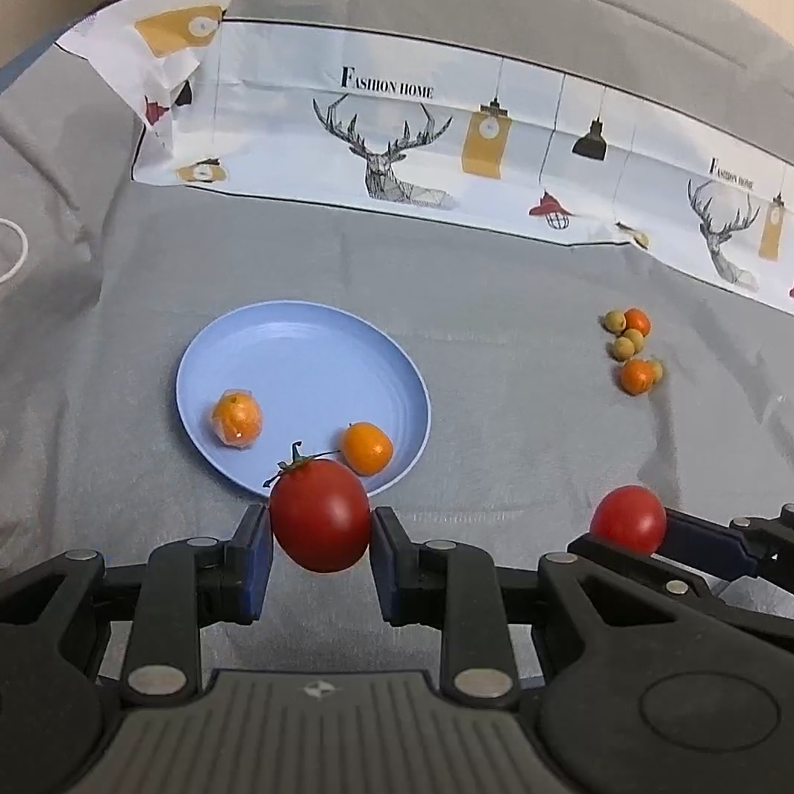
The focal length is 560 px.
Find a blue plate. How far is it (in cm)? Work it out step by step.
Position in the image: (316, 369)
Edge pixels: (176, 400), (428, 396)
Size in the image = sqrt((428 - 176)**2 + (400 - 396)**2) = 252 px
Actual size ~ 19.5 cm
Depth = focal length * actual size / size in the image = 560 * 19.5 / 252 = 43.3 cm
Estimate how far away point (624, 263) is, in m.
0.65
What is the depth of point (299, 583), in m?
0.35
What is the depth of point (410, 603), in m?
0.10
